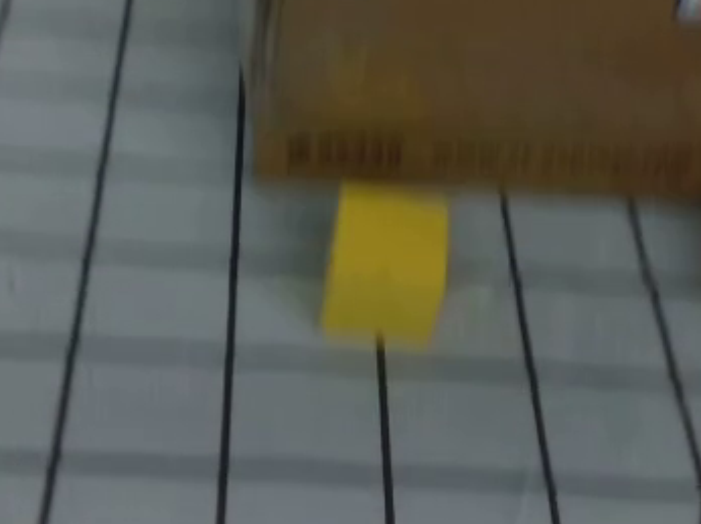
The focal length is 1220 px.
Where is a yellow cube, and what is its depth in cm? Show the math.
Position in the image: (385, 286)
Edge pixels: (379, 334), (397, 191)
Size in the image = sqrt((397 - 379)^2 + (334 - 191)^2) = 144 px
Physical size ≈ 4.7 cm
Depth = focal length * physical size / size in the image = 1220 * 4.7 / 144 = 39.8 cm
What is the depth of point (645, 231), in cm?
44.5
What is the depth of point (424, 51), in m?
0.386
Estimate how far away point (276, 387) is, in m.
0.381
